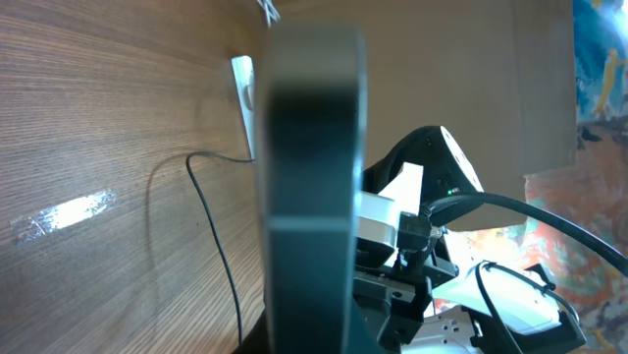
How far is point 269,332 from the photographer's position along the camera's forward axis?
0.06m

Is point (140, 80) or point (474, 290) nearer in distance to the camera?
point (474, 290)

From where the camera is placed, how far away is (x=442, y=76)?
0.88 metres

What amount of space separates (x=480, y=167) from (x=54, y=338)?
0.98 metres

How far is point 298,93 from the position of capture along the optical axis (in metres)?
0.04

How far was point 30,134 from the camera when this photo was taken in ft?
0.76

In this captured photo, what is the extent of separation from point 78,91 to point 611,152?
3.18 metres

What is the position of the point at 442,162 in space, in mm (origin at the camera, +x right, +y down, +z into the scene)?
(88, -11, 220)

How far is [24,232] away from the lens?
0.711 ft

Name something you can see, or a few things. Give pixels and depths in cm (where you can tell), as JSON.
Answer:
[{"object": "phone", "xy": [309, 147], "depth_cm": 4.5}, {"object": "socket", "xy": [241, 93], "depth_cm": 60.3}, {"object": "cable", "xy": [218, 244]}]

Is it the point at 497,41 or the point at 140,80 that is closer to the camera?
the point at 140,80

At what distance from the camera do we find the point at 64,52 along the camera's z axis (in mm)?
266

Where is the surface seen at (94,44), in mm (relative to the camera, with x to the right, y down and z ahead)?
(-208, -126, 297)

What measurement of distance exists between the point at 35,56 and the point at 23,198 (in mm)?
111

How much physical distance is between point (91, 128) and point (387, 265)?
27.5cm

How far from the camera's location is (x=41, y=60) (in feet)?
0.81

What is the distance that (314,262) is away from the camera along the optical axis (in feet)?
0.17

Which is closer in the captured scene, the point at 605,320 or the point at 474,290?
the point at 474,290
